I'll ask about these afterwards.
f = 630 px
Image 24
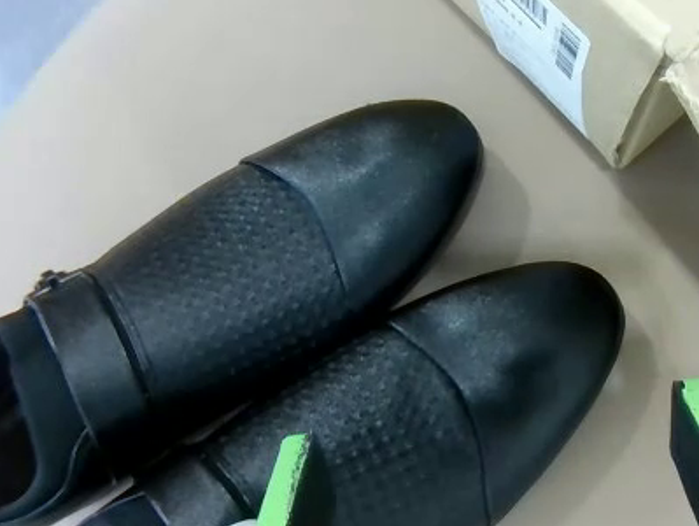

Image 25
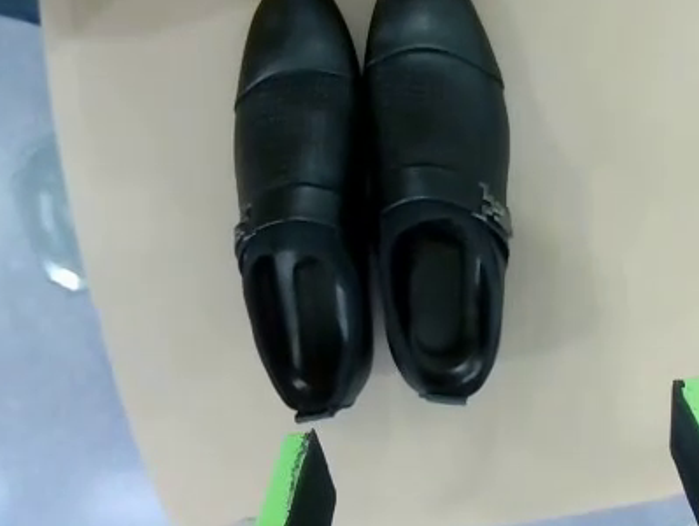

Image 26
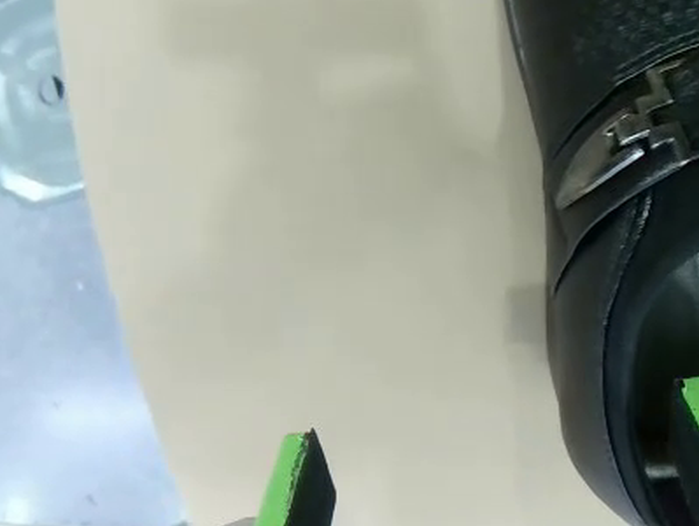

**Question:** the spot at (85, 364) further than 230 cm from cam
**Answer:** no

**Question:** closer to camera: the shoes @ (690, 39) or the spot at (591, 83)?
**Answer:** Looking at the shoes @ (690, 39) and the spot at (591, 83), what sits nearer the lens is the shoes @ (690, 39).

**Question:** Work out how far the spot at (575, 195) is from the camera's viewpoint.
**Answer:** The range from the camera to the spot at (575, 195) is 14.1 cm.

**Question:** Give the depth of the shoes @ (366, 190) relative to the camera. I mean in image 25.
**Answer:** Relative to the camera, the shoes @ (366, 190) sits at a depth of 37.4 cm.

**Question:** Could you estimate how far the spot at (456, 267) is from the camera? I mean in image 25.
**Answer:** The z-distance from the camera to the spot at (456, 267) is 35.0 cm.

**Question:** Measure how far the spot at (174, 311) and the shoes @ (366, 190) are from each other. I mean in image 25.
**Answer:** Going straight from the spot at (174, 311) to the shoes @ (366, 190) covers 18.5 cm.

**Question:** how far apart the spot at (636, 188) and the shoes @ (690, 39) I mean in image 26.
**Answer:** The vector from the spot at (636, 188) to the shoes @ (690, 39) has a length of 3.6 cm.

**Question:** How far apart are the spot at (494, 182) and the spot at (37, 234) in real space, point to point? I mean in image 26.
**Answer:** The distance separating the spot at (494, 182) and the spot at (37, 234) is roughly 118.3 cm.

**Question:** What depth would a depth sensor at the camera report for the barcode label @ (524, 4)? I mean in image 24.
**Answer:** The barcode label @ (524, 4) lies at roughly 16.6 cm from the camera.

